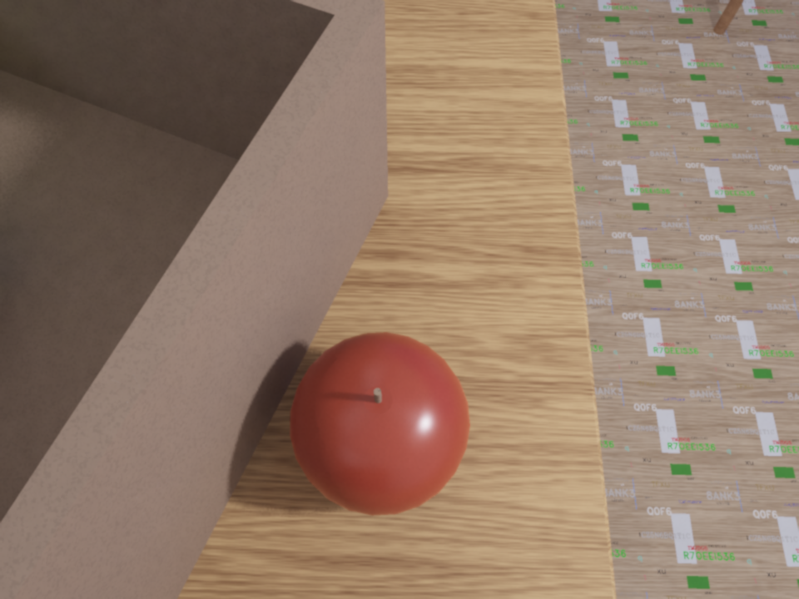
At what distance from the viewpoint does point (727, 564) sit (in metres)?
1.05

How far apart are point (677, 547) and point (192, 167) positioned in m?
1.06

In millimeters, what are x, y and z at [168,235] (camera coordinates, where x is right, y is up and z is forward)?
(-115, 32, 311)

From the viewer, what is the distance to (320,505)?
262 millimetres

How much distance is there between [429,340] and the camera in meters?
0.29

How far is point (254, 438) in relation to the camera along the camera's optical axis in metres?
0.26

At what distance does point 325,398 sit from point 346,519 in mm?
70

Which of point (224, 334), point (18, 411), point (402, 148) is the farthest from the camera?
point (402, 148)

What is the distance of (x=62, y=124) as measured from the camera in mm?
339

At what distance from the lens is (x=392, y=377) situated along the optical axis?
0.720 feet

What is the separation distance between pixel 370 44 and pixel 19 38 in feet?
0.69

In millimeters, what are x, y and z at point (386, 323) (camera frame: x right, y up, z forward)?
(-6, -11, 296)

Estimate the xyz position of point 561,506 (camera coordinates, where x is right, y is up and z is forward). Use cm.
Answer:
(6.8, -8.7, 26.3)

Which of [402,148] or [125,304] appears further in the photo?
[402,148]

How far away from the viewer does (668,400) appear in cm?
116.6

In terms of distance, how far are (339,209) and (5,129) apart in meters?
0.21

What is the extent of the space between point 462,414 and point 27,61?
0.972ft

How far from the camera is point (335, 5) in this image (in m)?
0.21

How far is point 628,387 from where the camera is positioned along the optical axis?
1.18m

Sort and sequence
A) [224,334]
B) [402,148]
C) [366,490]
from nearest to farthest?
[224,334] < [366,490] < [402,148]

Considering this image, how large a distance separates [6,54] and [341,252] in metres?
0.22

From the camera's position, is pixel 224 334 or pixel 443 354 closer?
pixel 224 334
